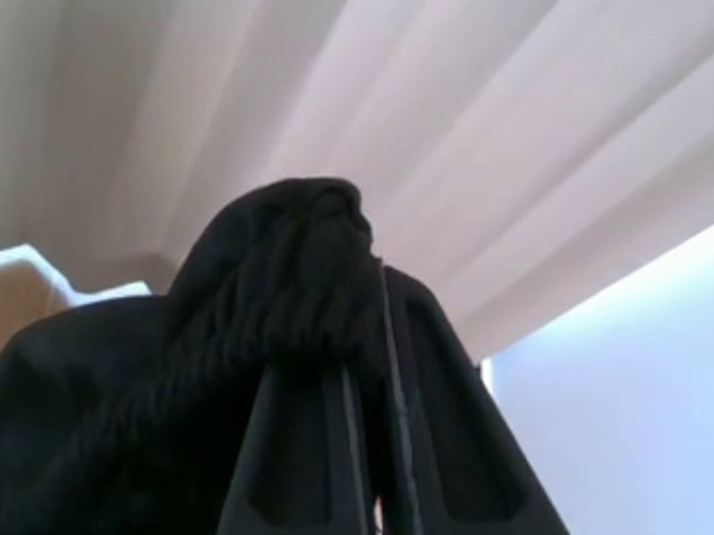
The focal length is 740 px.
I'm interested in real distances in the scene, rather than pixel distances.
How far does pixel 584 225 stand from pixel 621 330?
0.613 feet

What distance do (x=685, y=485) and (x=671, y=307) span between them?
251 millimetres

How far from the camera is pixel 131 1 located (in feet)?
2.544

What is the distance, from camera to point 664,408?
103.6cm

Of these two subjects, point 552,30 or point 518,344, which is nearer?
point 552,30

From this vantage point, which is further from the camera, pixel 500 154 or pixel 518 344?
pixel 518 344

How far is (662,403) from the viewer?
1043 mm

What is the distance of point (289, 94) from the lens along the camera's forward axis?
2.777 feet

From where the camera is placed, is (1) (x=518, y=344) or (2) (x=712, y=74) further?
(1) (x=518, y=344)

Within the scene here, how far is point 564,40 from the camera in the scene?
2.589 ft

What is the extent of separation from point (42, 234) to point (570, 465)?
3.063ft

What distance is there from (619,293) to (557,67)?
19.09 inches

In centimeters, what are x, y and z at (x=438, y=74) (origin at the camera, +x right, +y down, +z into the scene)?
(8.7, -20.9, 83.2)

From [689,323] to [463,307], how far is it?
1.273 ft

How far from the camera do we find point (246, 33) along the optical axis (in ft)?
2.686

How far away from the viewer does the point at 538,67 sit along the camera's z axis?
821mm

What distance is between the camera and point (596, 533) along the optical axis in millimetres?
1084

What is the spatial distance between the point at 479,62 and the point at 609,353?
0.562m

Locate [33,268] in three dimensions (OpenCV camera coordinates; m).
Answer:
(-0.571, 0.002, 1.274)

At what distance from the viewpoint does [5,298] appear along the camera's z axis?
4.026 ft

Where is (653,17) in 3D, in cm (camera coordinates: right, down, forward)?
(28.8, -24.3, 76.4)
